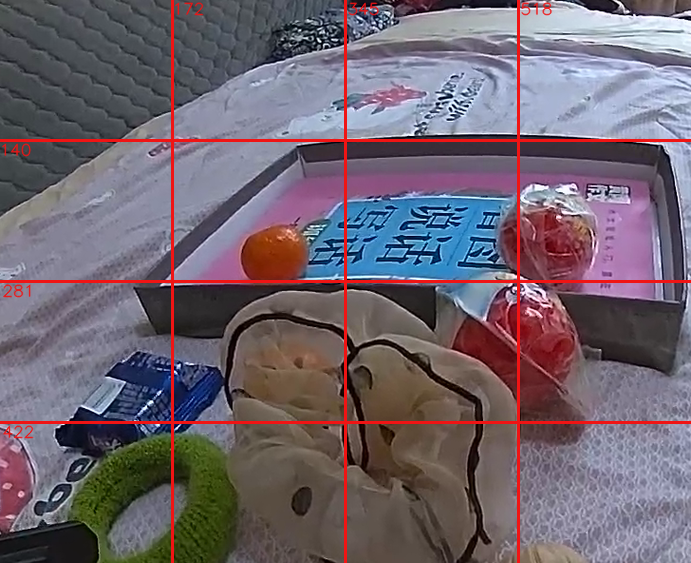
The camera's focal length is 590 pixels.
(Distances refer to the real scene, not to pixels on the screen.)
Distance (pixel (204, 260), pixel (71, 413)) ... 14.2 cm.
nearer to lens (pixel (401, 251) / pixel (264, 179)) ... Pixel (401, 251).
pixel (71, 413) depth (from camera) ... 30.1 cm.
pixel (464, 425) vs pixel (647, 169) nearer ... Pixel (464, 425).
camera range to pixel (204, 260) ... 40.1 cm.
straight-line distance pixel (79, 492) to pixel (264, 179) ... 30.7 cm.
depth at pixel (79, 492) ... 21.0 cm.
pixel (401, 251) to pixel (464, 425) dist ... 20.0 cm.
